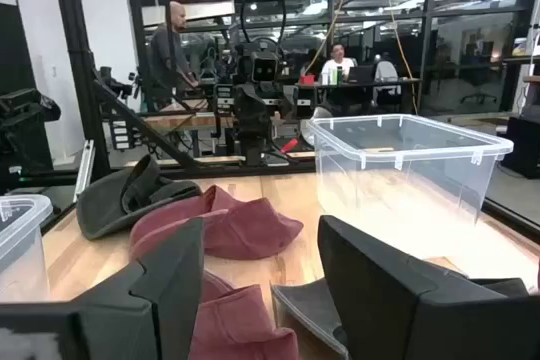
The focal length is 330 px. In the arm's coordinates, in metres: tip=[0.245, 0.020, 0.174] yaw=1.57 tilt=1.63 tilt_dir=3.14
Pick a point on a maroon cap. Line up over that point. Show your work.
Maroon cap: at (250, 233)
Spot straight below the gripper: below the picture
Error right in the picture ~ -0.008 m
Error up in the picture ~ 0.297 m
Picture right, in the arm's axes = (cos(yaw), sin(yaw)) = (cos(1.57), sin(1.57)) = (0.001, 1.000)
Picture up, in the arm's axes = (-sin(yaw), cos(yaw)) = (-1.000, 0.001)
Move = error right * picture right + error up * picture up = -0.008 * (0.001, 1.000) + 0.297 * (-1.000, 0.001) = (-0.297, -0.008) m
Target = tip + move = (0.245, 0.020) + (-0.297, -0.008) = (-0.052, 0.012) m
Length of the move = sqrt((-0.297)**2 + (-0.008)**2) = 0.297 m
Lined up before the move (within 0.02 m)? 0.297 >= 0.02, so no
